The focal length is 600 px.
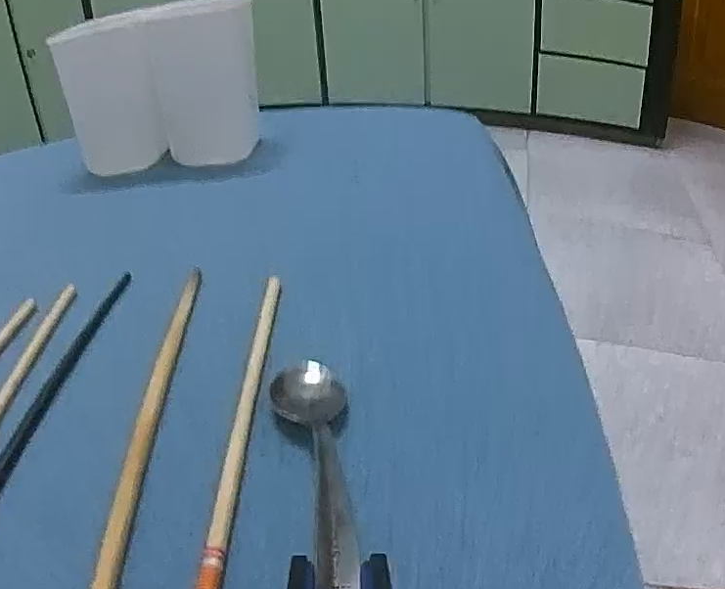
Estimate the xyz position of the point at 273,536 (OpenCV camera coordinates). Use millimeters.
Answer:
(-28, 76, 178)

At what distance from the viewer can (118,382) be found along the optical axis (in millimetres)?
243

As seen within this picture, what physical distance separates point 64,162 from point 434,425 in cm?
44.4

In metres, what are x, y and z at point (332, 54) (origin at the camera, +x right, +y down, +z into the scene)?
(-0.098, -0.865, 2.029)

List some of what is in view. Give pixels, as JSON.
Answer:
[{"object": "metal spoon", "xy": [327, 467]}]

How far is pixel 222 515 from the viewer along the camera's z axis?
18.0cm

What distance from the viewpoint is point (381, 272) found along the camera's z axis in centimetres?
30.3

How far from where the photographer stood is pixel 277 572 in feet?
0.548

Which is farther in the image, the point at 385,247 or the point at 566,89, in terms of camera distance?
the point at 566,89

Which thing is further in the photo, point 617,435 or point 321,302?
point 617,435

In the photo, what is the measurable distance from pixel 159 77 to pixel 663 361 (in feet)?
3.127

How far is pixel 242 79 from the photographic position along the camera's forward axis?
0.415 m

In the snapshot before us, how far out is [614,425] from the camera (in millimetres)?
877

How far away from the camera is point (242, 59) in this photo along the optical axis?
0.406 m

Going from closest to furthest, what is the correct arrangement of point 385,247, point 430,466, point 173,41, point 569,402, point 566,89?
point 430,466, point 569,402, point 385,247, point 173,41, point 566,89

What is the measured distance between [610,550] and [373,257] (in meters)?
0.192

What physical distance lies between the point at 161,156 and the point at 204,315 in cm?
23.3

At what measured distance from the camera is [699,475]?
78.2cm
